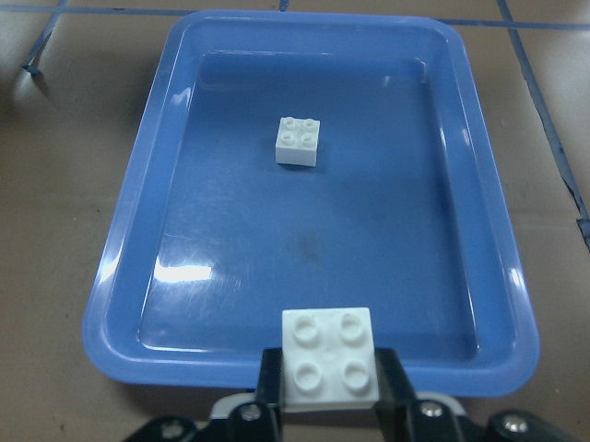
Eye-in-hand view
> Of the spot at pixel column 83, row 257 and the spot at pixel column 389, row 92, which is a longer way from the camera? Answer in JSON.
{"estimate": "spot at pixel column 389, row 92"}
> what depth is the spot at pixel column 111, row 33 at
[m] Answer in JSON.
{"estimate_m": 0.431}
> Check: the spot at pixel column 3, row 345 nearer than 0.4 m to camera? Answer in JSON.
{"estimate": true}
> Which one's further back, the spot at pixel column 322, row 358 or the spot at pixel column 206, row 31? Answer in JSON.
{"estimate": "spot at pixel column 206, row 31"}
